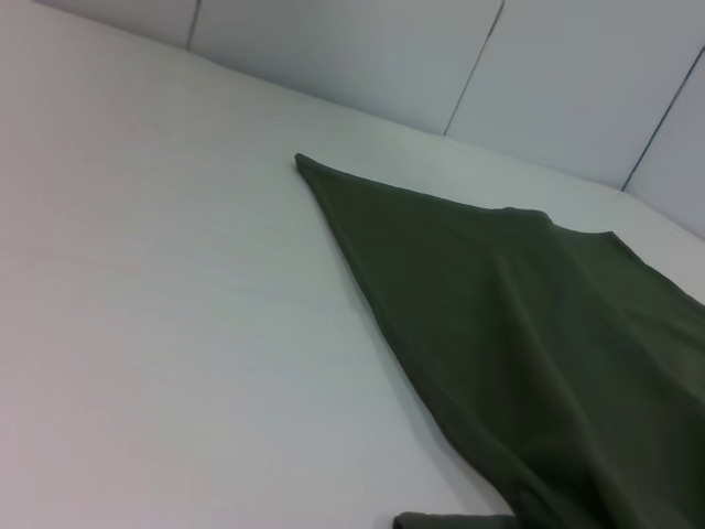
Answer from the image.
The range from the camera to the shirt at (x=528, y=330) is 45.2 cm.
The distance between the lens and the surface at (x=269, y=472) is 25.4 cm.
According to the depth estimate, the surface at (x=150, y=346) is 29.7 cm from the camera.
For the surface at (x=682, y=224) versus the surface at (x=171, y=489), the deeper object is the surface at (x=682, y=224).
